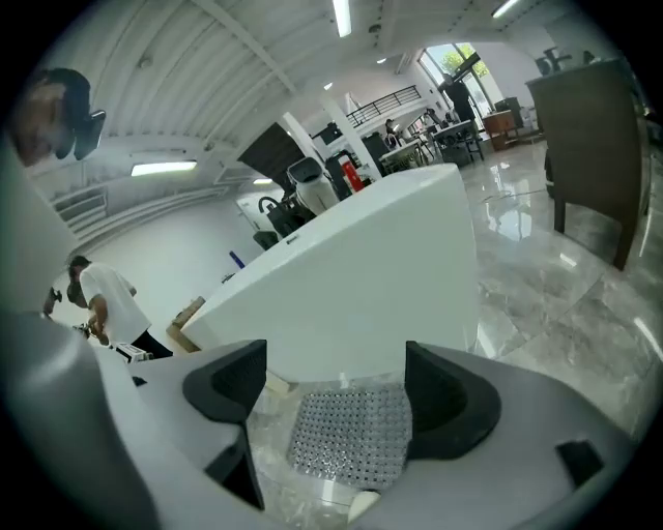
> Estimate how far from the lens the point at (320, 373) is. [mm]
560 mm
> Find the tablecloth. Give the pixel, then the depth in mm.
No tablecloth in view, so I can't say.
